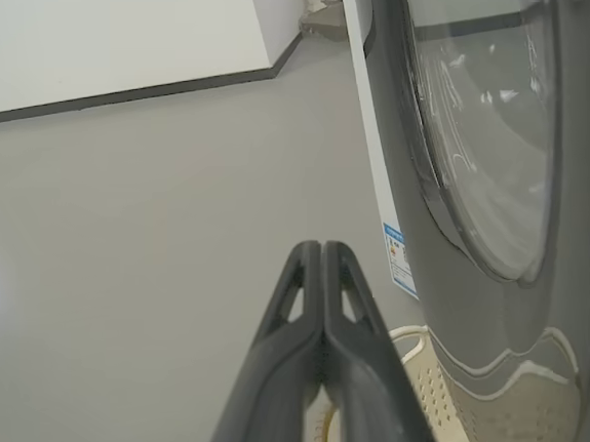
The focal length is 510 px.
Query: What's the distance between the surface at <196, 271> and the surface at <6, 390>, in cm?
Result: Looks like 32.1cm.
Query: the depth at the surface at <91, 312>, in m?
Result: I'd estimate 0.854m.
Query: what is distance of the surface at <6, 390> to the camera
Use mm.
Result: About 748mm from the camera.
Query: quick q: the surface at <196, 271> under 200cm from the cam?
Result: Yes
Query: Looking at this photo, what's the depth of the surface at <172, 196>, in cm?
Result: Roughly 113.4cm from the viewpoint.
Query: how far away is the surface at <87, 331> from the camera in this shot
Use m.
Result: About 0.816m from the camera.
